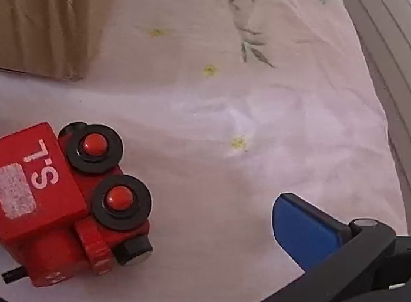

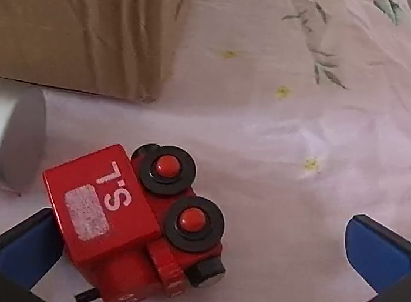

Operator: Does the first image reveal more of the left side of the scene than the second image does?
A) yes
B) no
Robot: B
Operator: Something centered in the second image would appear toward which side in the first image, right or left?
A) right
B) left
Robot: B
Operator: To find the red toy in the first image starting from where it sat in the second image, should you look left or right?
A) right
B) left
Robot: B
